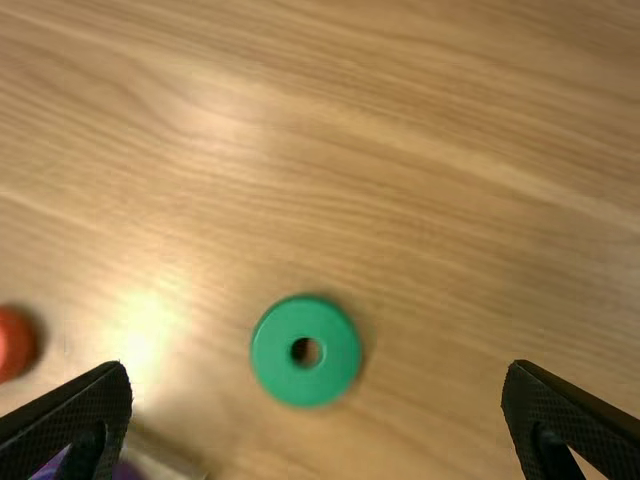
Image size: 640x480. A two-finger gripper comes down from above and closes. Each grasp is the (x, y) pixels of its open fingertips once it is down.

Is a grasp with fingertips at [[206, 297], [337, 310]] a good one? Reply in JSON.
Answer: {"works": false, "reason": "finger_hits_object"}

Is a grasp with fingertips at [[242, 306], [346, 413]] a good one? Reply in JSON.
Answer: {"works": true}

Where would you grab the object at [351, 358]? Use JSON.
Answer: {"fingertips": [[237, 328], [376, 365]]}

